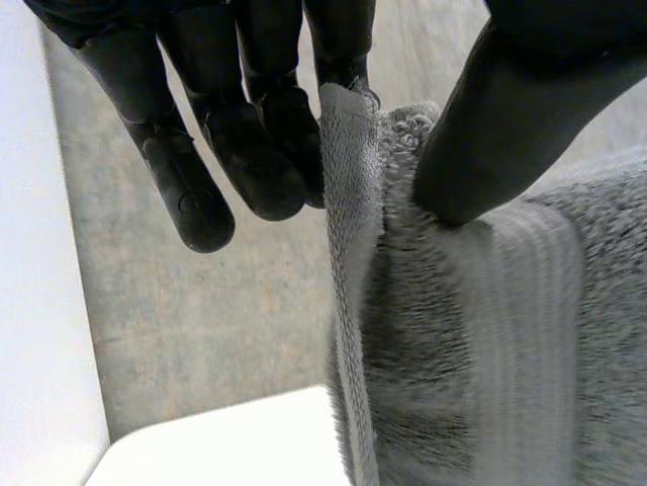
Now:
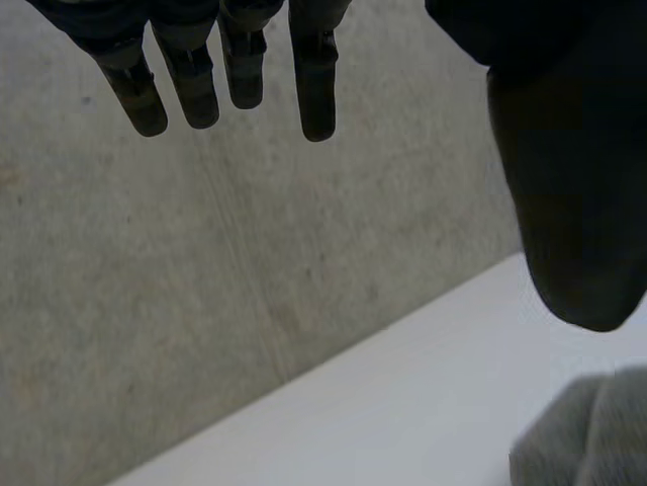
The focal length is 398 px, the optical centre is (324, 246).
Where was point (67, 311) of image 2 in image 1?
[300, 246]
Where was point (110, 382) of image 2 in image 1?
[320, 309]
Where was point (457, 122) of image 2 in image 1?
out of view
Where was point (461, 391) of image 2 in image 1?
out of view
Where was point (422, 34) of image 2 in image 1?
out of view
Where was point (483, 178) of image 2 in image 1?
out of view
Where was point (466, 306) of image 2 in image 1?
out of view
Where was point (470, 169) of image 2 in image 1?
out of view
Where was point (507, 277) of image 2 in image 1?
out of view
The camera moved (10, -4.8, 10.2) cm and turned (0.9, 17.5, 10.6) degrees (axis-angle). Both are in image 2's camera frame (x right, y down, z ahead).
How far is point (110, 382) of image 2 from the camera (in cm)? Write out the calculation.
Match in image 1: (320, 309)
Lens distortion: small
With the camera's turn undone = (320, 309) rotated by (-0.9, -17.5, -10.6) degrees = (208, 330)
Disparity in x = 208 − 110 = 98 px
Pixels from centre = 208 − 324 = -116 px
Depth = (focal length × move right − pixels from centre × move ahead) / disparity = (398 × 10 − (-116) × 10.2) / 98 = (3980 − (-1183.2)) / 98 = 5163.2 / 98 = 52.7 cm
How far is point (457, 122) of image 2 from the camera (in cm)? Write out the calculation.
Match in image 1: out of view, so can't triangulate
Depth ≈ 89.6 cm
